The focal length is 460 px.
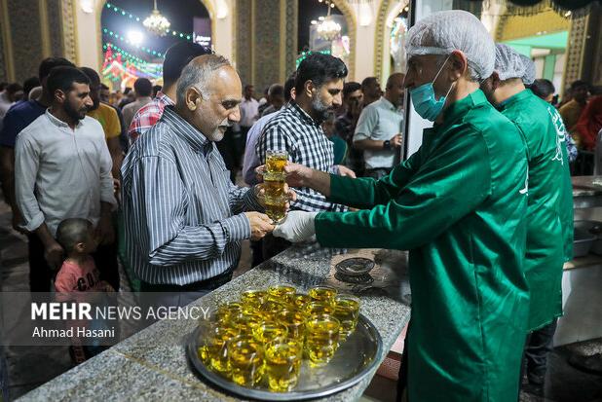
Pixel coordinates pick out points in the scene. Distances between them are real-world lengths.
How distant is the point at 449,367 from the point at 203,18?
20553 millimetres

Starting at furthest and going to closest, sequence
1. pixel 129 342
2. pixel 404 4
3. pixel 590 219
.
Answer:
pixel 404 4 > pixel 590 219 > pixel 129 342

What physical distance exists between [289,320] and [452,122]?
0.80 meters

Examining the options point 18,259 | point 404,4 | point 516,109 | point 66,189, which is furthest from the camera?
point 404,4

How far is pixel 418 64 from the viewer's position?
152 centimetres

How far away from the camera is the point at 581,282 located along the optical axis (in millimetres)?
3641

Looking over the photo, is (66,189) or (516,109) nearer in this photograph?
(516,109)

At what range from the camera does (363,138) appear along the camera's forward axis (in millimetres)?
5070

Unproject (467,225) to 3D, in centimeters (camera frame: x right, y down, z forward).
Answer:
(50, 7, 141)

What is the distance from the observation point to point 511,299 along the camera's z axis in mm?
1473

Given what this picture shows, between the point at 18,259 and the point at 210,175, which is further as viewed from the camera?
the point at 18,259

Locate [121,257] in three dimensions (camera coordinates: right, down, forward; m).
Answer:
(-1.33, 0.42, 3.43)

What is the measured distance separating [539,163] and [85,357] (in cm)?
289

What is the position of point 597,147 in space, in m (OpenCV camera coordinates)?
(3.06, -0.55, 4.79)

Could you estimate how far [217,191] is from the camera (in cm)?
203

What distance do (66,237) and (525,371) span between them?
10.2ft

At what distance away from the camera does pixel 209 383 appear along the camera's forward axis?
118 centimetres

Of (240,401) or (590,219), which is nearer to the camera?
(240,401)

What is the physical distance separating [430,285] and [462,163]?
39 centimetres

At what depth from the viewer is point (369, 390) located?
2559 mm

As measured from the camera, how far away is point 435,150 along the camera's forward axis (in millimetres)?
1458

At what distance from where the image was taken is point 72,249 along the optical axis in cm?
282

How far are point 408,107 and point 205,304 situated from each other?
2.12 meters
